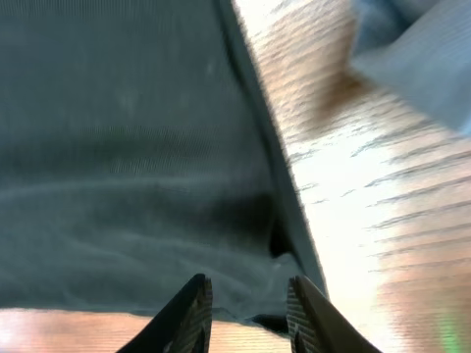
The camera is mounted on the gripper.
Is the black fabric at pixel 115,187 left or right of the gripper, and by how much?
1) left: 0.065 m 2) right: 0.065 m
1) left: 0.065 m
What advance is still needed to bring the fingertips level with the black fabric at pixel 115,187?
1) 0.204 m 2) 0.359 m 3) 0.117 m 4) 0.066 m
4) 0.066 m
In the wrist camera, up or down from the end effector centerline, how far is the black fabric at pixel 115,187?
up: 0.001 m
